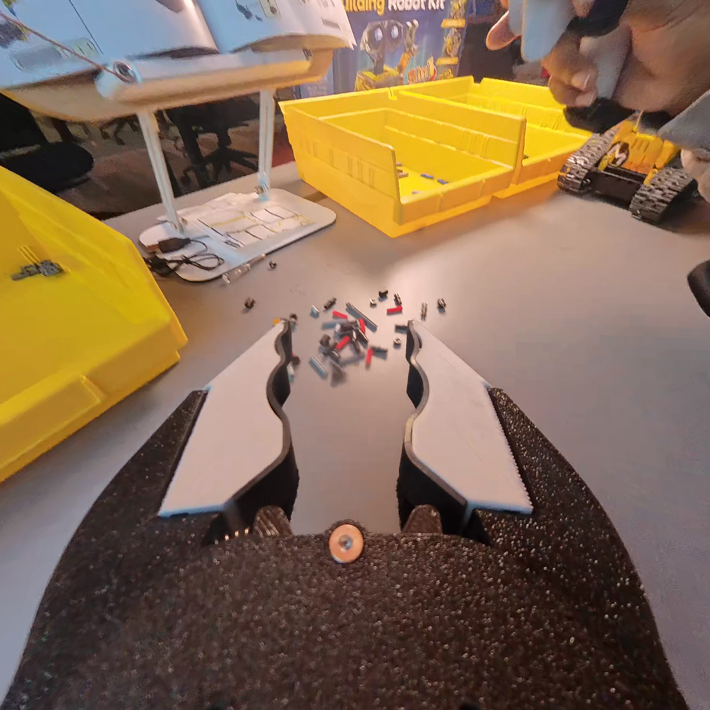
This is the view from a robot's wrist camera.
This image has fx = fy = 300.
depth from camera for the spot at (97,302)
30.2cm or so.
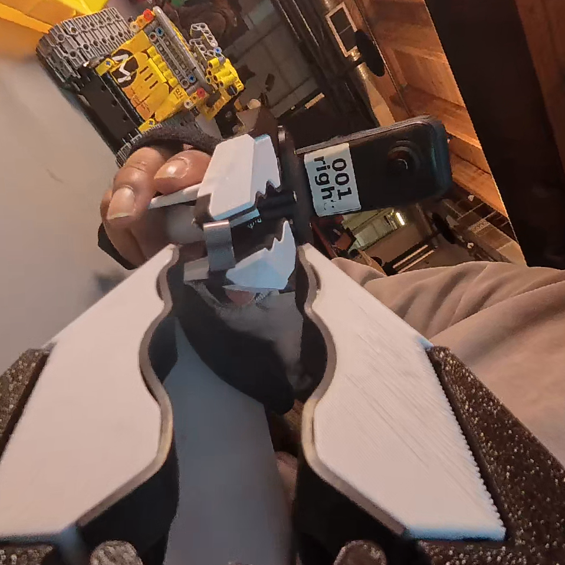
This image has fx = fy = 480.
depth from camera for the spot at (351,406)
8.2cm or so.
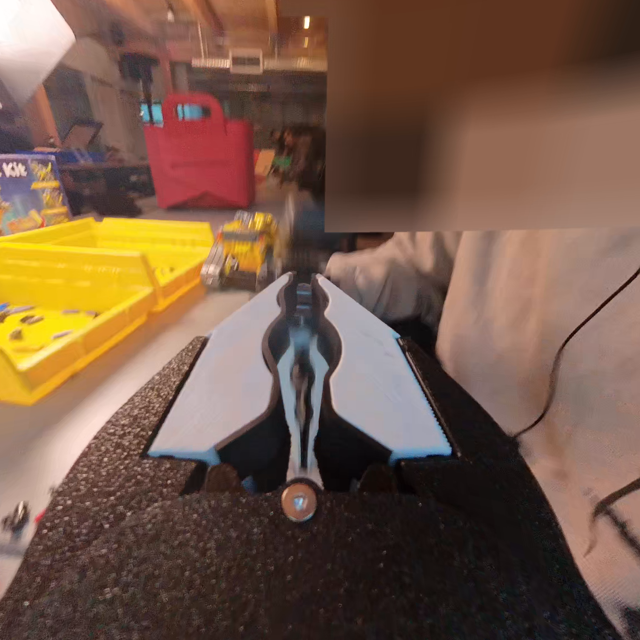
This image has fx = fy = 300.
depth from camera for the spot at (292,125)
481.3cm or so.
